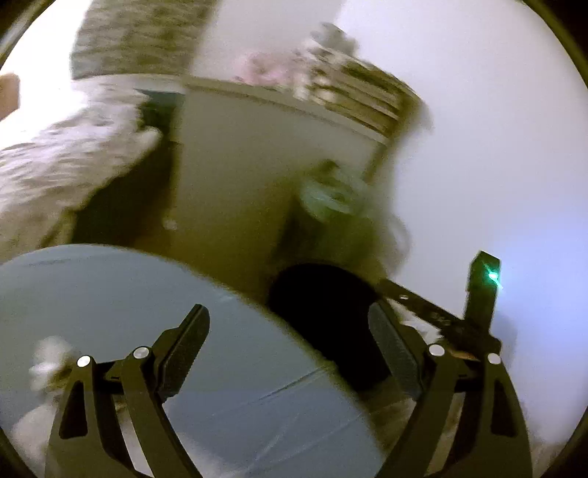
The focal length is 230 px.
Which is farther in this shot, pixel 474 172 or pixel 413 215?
pixel 413 215

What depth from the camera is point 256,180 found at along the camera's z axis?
61.3 cm

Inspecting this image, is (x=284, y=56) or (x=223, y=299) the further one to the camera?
(x=284, y=56)

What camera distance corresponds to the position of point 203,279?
247mm

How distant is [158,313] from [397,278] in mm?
564

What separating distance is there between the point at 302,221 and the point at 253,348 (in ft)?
1.305

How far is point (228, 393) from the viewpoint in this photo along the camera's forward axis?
6.40 inches

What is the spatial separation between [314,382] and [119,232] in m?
0.884

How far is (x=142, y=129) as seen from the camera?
2.821 ft

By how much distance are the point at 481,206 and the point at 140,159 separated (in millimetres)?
1197

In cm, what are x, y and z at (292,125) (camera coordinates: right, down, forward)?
(0.7, -31.3, 53.0)

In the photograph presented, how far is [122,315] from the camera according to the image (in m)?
0.172

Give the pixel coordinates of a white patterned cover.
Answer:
(55, 166)

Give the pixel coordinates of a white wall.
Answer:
[496, 147]

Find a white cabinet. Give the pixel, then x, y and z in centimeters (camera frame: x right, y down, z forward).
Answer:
[257,166], at (-8.7, -21.7, 58.7)

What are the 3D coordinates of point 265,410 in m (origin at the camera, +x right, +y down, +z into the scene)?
(-0.021, 0.145, 0.160)

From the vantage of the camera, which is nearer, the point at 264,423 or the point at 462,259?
the point at 264,423

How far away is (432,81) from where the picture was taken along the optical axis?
0.432 metres

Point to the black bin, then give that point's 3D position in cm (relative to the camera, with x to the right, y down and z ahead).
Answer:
(320, 305), at (6.6, 12.9, 47.8)

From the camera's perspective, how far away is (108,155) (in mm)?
564

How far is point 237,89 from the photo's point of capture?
1.427ft
